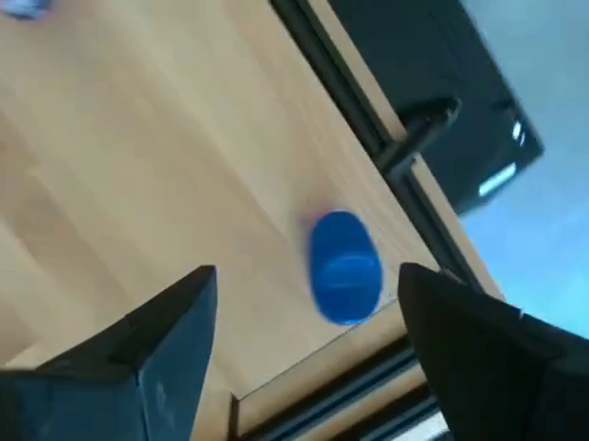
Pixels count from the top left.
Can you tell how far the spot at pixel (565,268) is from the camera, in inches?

Around 46.9 inches

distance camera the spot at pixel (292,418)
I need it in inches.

Around 12.9 inches

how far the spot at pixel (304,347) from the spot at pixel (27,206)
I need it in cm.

Around 25.5 centimetres

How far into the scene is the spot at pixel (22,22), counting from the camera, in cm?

Around 24.5 centimetres

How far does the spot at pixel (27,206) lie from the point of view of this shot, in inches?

Around 12.2 inches

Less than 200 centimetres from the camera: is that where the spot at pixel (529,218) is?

Yes

